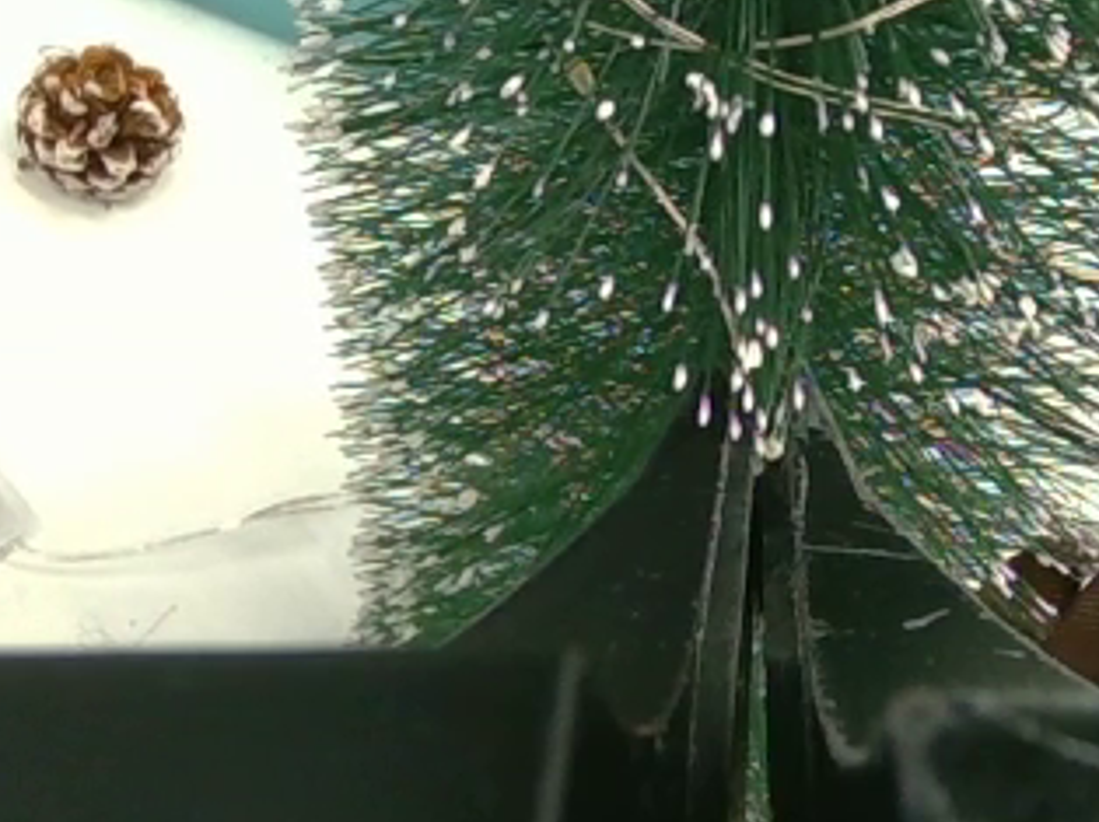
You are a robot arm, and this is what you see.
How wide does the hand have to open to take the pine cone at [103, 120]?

I'd say 42 mm.

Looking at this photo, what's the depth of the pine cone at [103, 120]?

It's roughly 379 mm from the lens.

